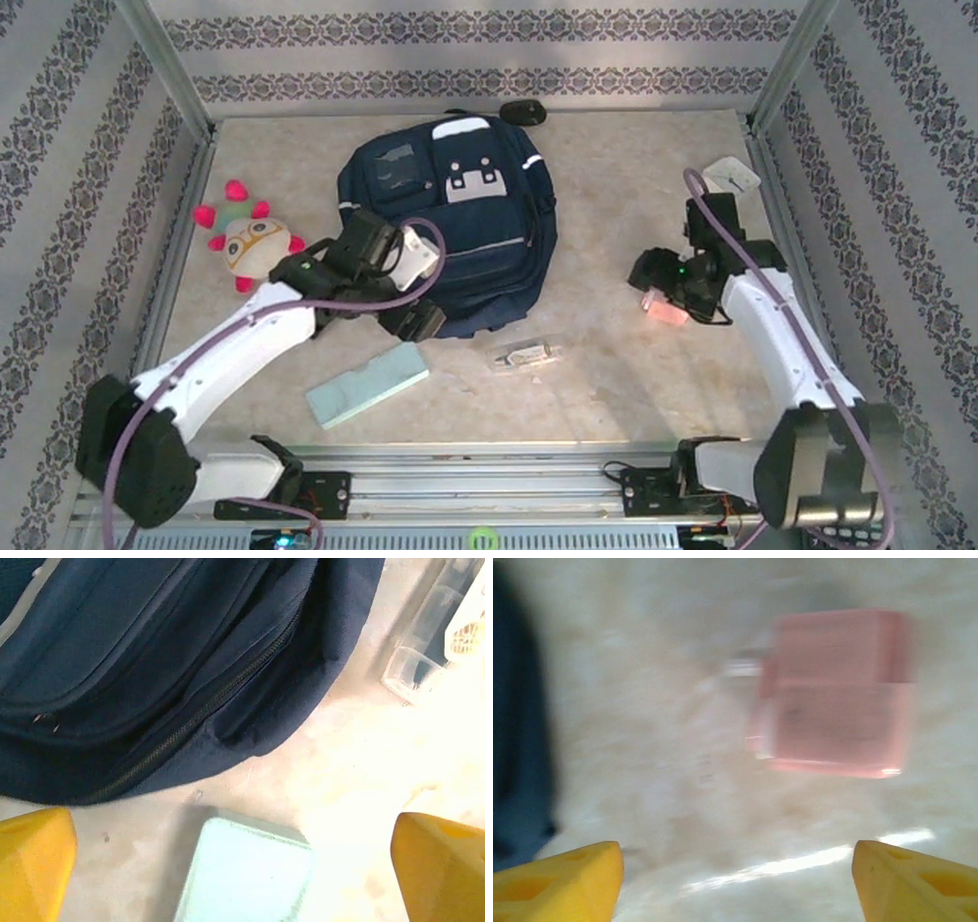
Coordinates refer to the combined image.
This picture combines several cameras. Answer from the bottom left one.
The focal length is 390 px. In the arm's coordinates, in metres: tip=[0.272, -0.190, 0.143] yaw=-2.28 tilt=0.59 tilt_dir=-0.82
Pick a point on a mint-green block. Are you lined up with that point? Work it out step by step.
Mint-green block: at (241, 874)
Spot straight below the gripper: (214, 777)
Gap right in the picture ≈ 0.015 m
Gap up in the picture ≈ -0.051 m
Picture right, in the arm's axes = (cos(yaw), sin(yaw)) = (cos(-2.28), sin(-2.28)) = (-0.651, -0.759)
Picture up, in the arm's axes = (-sin(yaw), cos(yaw)) = (0.759, -0.651)
Move = gap right * picture right + gap up * picture up = 0.015 * (-0.651, -0.759) + (-0.051) * (0.759, -0.651) = (-0.048, 0.022) m
Goal = tip + move = (0.272, -0.190) + (-0.048, 0.022) = (0.224, -0.168) m
Length of the move = sqrt((-0.048)^2 + 0.022^2) = 0.053 m
Lined up (within 0.02 m)? 0.053 >= 0.02, so no
